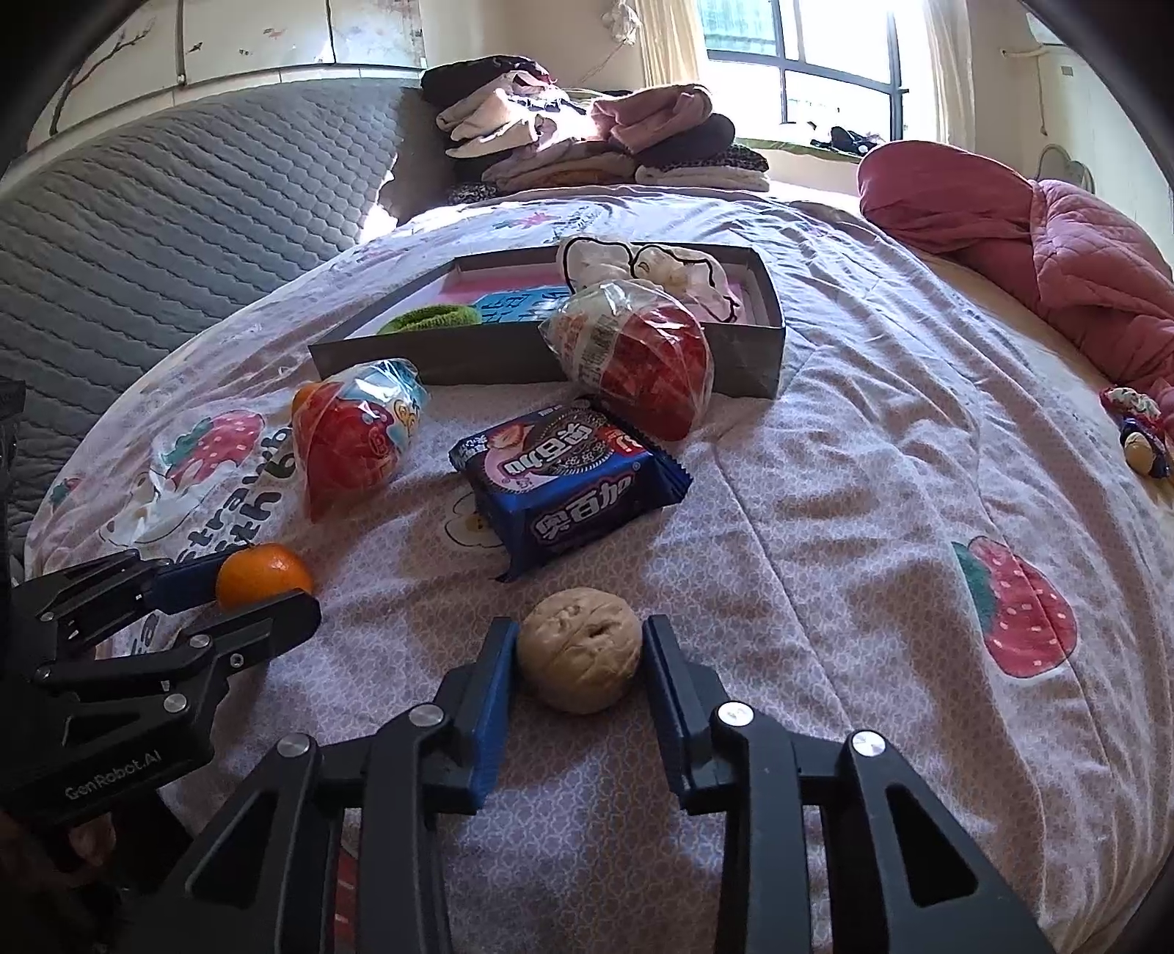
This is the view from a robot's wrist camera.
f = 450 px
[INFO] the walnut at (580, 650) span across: 3.0 cm
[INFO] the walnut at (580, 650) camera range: 10.3 cm
